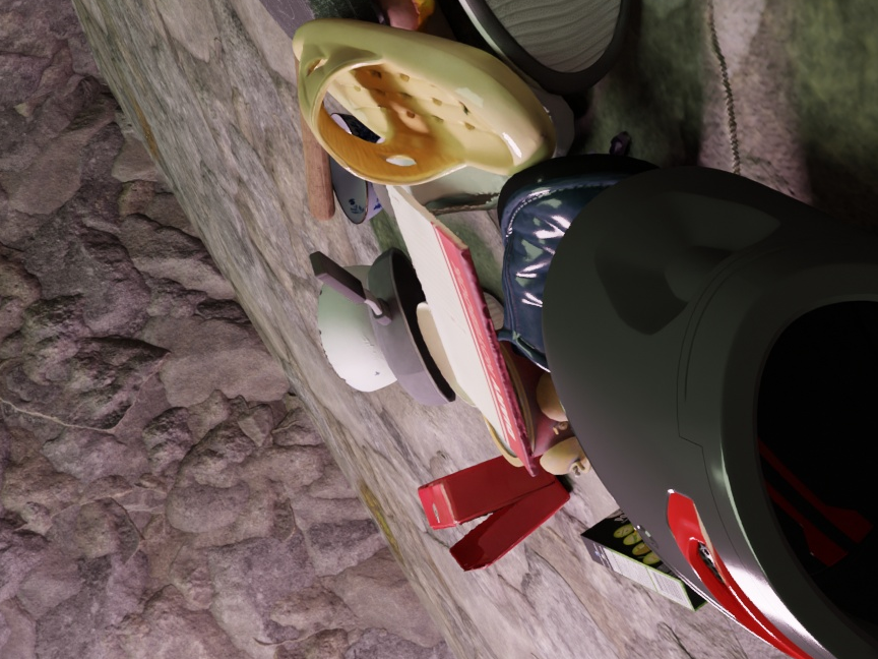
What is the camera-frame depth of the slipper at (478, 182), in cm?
68.4
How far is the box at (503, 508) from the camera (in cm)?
102.7
